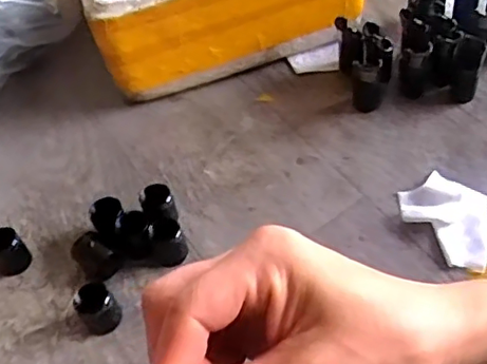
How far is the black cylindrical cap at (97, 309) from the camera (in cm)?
38.7
